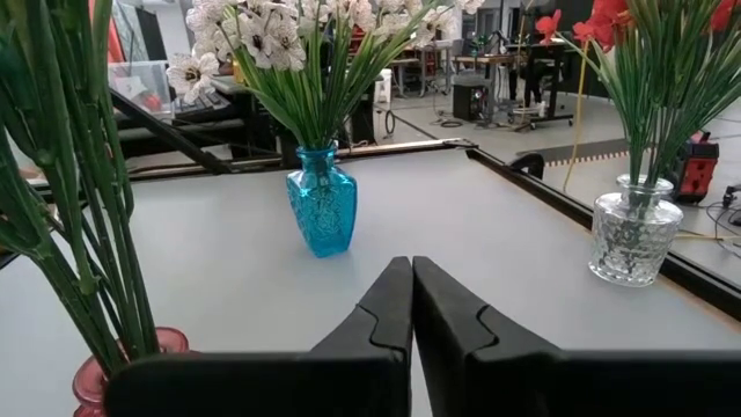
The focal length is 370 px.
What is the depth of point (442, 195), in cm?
60.1
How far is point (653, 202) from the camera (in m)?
0.349
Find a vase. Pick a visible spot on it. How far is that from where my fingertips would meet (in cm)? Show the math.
Where the fingertips would meet: at (411, 275), depth ≈ 10.9 cm
Vase: at (322, 189), depth ≈ 42.1 cm
Ahead = object depth − fingertip depth = 42.1 − 10.9 = 31.2 cm
Right of the fingertips ≈ -7.0 cm
Down from the fingertips ≈ -4.4 cm
Straight-line distance = √(ahead² + right² + down²) = √(31.2² + (-7.0)² + (-4.4)²) = 32.3 cm
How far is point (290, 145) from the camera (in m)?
0.754
